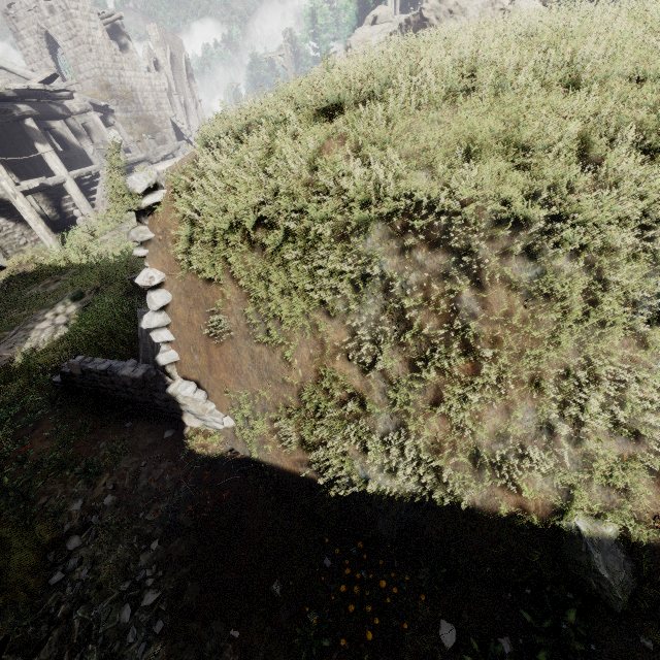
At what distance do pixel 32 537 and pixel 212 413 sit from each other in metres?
2.18

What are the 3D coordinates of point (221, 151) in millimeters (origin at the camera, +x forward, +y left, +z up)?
(3371, 1111, 1828)

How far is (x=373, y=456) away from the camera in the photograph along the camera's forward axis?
278cm

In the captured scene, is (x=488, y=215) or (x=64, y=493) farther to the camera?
(x=64, y=493)

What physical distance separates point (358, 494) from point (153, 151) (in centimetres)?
2104

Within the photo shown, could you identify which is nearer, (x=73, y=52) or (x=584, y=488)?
(x=584, y=488)

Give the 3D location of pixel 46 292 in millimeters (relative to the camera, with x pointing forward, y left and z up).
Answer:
(9062, 7774, 1034)

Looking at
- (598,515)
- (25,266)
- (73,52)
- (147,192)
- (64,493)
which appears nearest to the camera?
(598,515)

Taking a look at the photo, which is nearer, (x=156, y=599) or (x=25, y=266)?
(x=156, y=599)

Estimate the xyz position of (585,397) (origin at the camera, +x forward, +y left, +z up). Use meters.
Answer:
(2.20, -1.70, -0.45)

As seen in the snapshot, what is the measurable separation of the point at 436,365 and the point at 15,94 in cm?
1626

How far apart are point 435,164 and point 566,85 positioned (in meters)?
1.14

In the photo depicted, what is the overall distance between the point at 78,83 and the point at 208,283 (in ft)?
97.5

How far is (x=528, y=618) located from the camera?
7.34 feet

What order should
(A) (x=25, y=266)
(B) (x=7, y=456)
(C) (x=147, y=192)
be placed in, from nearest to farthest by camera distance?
(C) (x=147, y=192) → (B) (x=7, y=456) → (A) (x=25, y=266)

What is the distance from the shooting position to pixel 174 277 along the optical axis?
12.7 ft

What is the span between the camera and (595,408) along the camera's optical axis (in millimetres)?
2227

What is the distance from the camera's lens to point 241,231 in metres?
3.25

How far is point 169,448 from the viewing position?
14.4ft

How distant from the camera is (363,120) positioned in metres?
2.63

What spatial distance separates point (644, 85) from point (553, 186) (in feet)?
3.25

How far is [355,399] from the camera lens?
2.97 metres

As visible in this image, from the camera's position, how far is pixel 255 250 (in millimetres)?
3262
